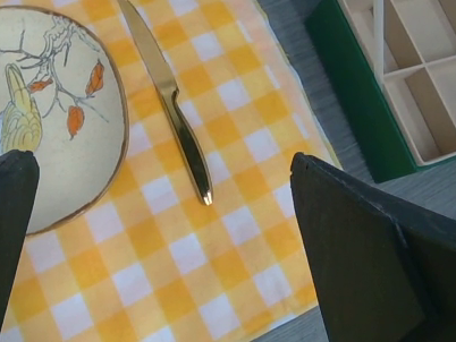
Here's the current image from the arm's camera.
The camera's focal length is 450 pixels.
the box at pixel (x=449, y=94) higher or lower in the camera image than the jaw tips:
higher
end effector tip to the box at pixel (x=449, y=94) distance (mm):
397
